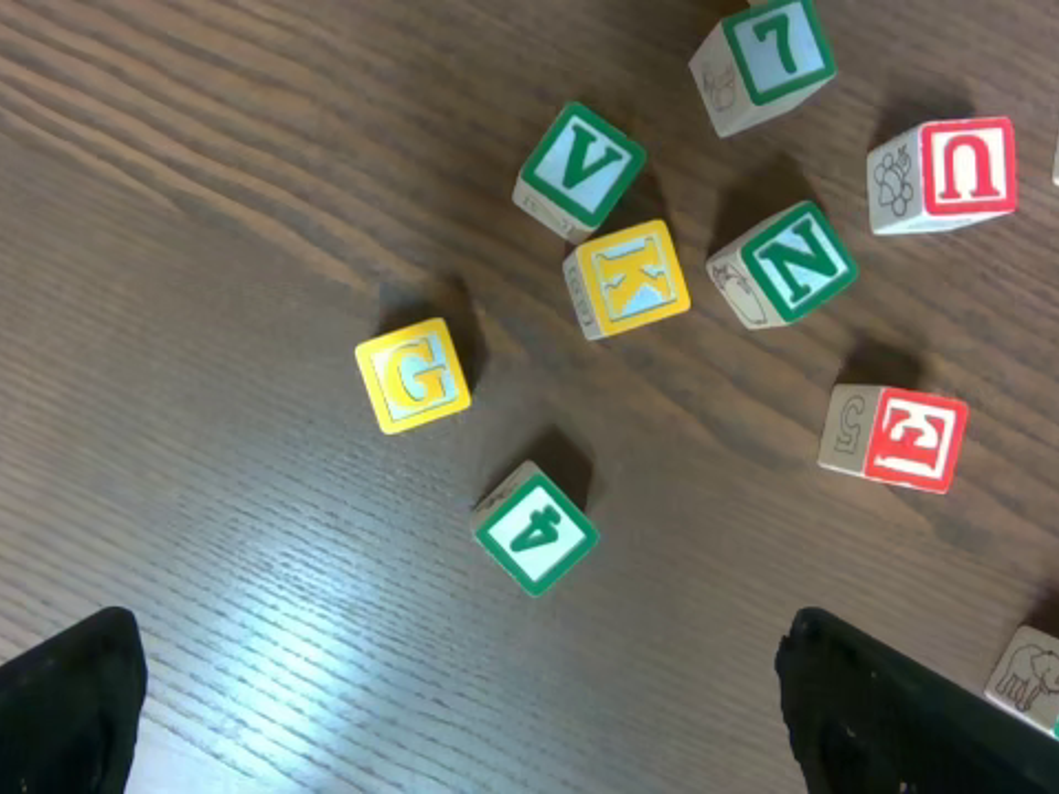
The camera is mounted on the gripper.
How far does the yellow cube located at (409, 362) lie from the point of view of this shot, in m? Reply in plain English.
The distance from the camera to the yellow cube located at (409, 362) is 0.226 m.
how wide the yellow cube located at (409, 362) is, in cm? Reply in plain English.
The span of the yellow cube located at (409, 362) from edge to edge is 2.9 cm.
